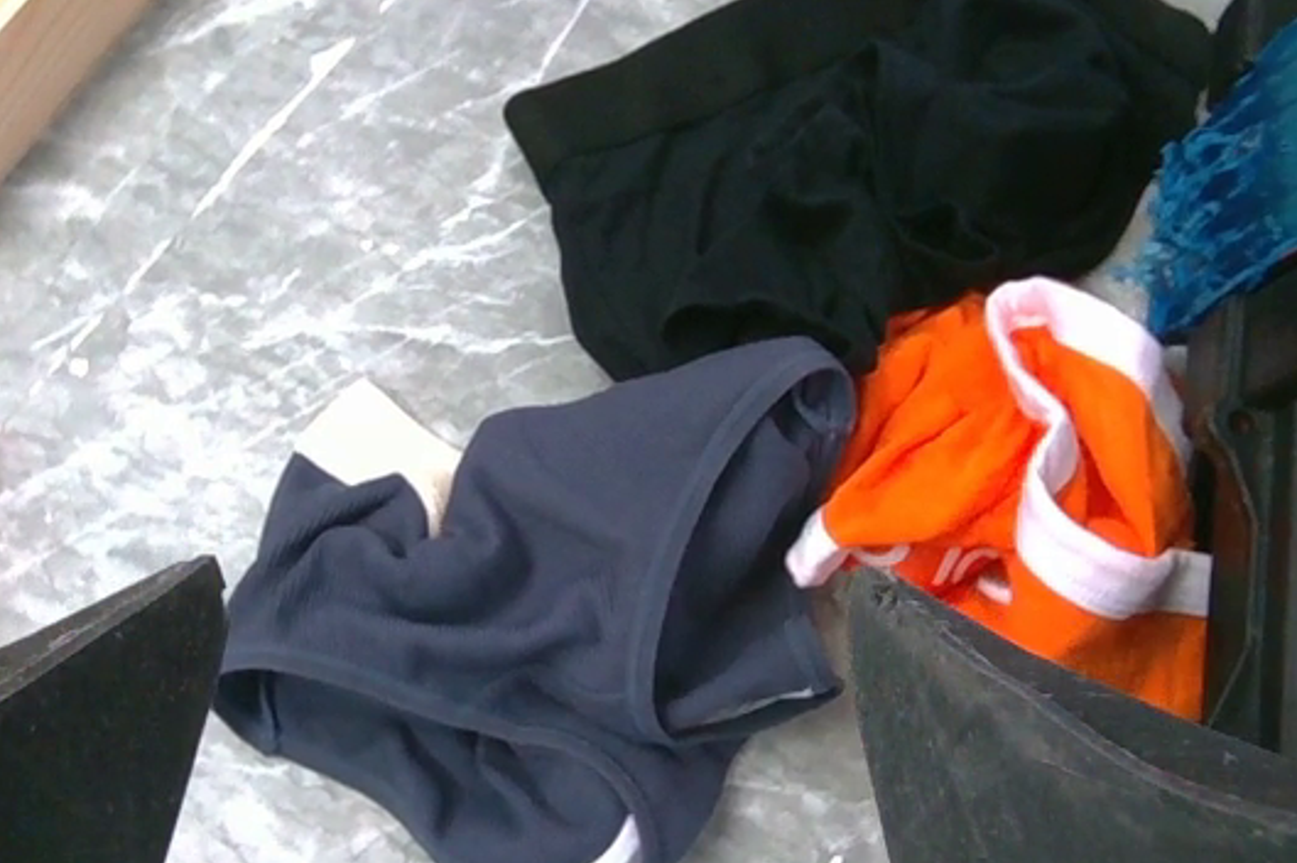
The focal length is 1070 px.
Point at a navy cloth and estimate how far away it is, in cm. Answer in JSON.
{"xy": [521, 670], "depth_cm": 32.1}
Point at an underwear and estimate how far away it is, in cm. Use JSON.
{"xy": [1062, 572], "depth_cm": 26.0}
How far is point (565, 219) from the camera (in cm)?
39.8
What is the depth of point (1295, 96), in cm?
26.2
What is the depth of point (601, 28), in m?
0.439
